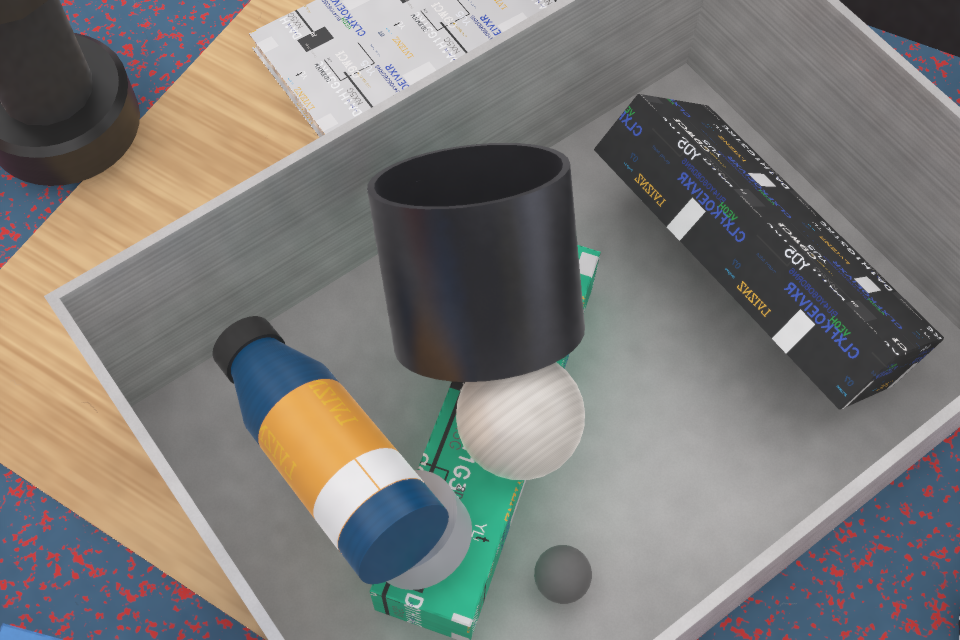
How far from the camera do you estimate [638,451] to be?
57.6 centimetres

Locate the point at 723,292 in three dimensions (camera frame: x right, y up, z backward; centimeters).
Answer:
(13.0, 1.5, -61.7)

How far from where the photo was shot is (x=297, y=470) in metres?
0.471

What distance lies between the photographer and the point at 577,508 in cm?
56.2

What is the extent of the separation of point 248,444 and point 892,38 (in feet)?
1.481

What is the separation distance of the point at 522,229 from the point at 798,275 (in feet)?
0.488

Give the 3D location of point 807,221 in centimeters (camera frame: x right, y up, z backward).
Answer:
(16.5, 5.0, -58.5)

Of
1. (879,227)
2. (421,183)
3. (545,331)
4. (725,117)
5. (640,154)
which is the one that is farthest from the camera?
(725,117)

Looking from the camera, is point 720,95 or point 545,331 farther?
point 720,95

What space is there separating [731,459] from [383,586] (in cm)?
18.7

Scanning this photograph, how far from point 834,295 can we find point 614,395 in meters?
0.123

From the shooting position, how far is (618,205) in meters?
0.641

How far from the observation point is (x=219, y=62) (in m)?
0.684

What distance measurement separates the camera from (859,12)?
96.1 centimetres

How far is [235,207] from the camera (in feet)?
1.663

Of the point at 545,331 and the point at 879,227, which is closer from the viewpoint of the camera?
the point at 545,331

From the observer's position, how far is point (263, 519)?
55.7 centimetres

